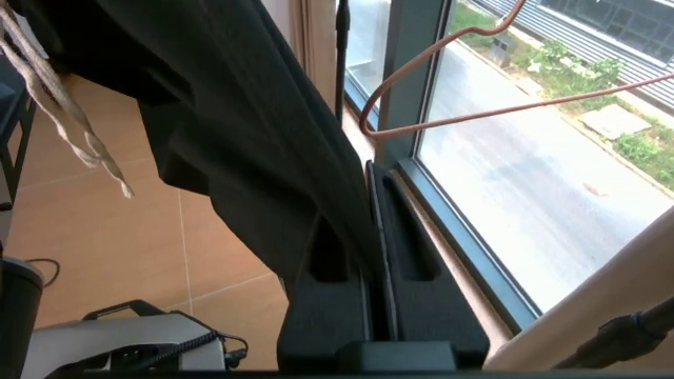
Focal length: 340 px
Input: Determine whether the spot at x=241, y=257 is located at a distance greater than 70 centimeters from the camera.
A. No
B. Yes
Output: B
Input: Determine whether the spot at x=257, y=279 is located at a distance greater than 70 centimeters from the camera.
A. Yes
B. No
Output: A
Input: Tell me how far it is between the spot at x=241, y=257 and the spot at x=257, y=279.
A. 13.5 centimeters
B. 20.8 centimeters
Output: A
